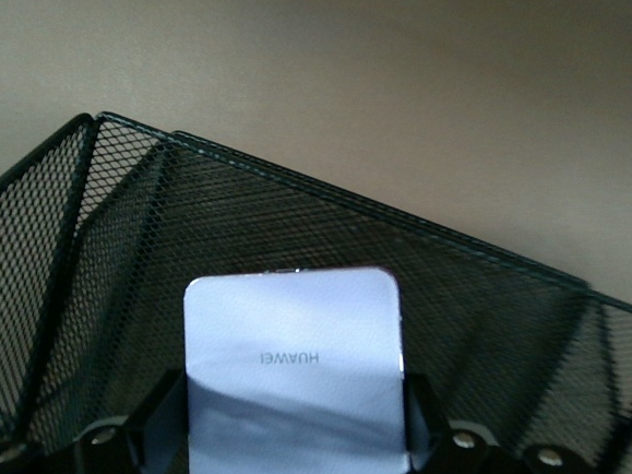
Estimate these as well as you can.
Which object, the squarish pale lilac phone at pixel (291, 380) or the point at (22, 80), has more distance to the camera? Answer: The point at (22, 80).
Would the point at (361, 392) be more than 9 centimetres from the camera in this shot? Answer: Yes.
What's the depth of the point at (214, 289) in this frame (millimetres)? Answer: 146 millimetres.
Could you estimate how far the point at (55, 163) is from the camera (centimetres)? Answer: 18.1 centimetres.
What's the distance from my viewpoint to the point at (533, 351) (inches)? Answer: 9.1 inches.
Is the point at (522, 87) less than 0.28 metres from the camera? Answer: Yes.
